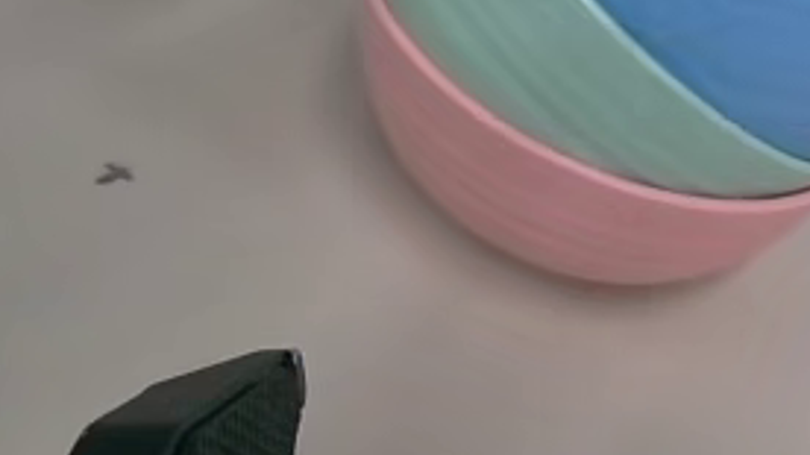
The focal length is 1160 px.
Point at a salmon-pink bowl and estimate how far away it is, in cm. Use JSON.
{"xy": [562, 215], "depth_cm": 24.8}
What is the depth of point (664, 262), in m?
0.26
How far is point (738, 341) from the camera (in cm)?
28.6
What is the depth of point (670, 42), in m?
0.22
